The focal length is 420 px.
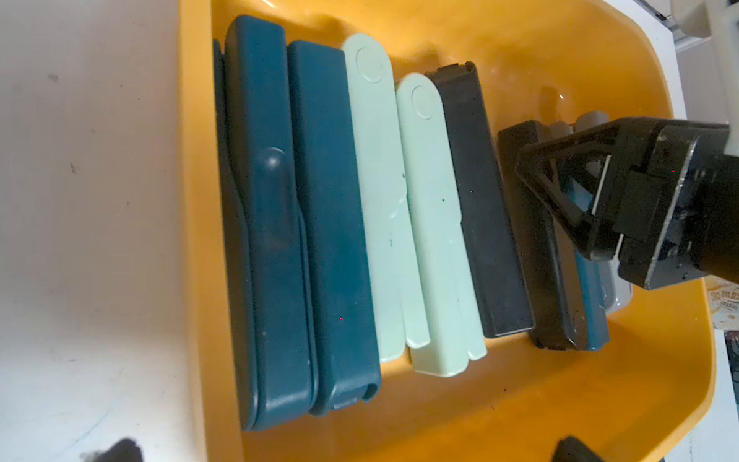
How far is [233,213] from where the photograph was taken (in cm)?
14.3

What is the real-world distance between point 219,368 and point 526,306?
17.8 centimetres

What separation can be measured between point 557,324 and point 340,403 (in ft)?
0.565

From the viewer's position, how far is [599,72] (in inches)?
12.85

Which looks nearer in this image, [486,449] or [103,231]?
[103,231]

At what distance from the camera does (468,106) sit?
0.228 m

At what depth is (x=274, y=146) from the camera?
0.492 feet

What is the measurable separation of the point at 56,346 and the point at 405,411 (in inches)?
6.14

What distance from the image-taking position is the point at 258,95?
0.488 ft

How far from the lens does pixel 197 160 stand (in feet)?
0.318

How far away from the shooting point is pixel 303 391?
0.484ft

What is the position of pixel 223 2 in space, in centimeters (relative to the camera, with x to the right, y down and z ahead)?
(-6.4, -9.4, 17.7)

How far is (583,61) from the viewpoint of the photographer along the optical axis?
0.317 meters

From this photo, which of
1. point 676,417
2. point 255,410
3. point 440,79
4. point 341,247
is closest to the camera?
point 255,410

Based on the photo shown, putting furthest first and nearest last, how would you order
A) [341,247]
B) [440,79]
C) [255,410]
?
[440,79]
[341,247]
[255,410]

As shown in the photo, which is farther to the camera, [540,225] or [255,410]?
[540,225]

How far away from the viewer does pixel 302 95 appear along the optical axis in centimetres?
16.4

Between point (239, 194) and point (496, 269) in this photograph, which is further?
point (496, 269)

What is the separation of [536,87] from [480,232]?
165 mm

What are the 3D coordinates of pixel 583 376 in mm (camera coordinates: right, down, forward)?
(150, 96, 307)

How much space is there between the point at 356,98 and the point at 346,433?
0.144 m

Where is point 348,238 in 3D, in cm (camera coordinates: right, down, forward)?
(-0.9, 0.3, 16.7)

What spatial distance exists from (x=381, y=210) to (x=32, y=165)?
131mm
